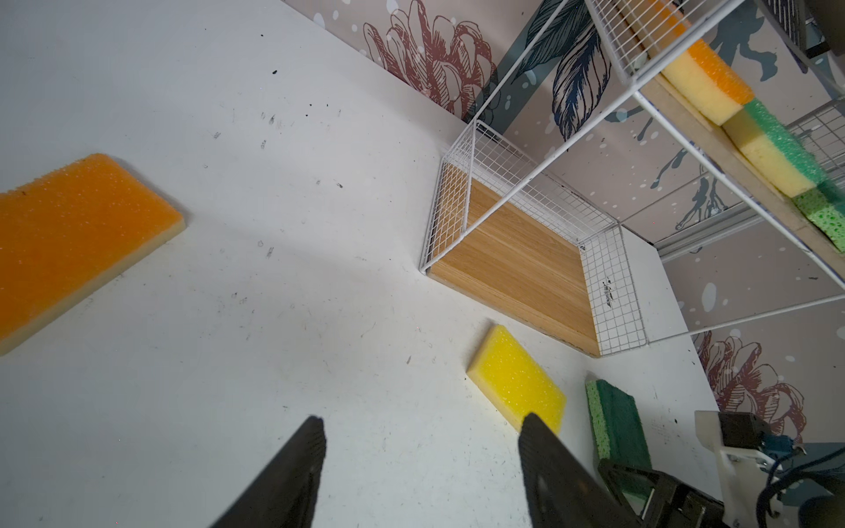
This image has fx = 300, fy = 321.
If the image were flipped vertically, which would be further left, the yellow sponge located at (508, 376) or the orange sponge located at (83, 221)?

The orange sponge.

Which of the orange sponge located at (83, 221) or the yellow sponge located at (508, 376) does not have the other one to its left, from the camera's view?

The orange sponge.

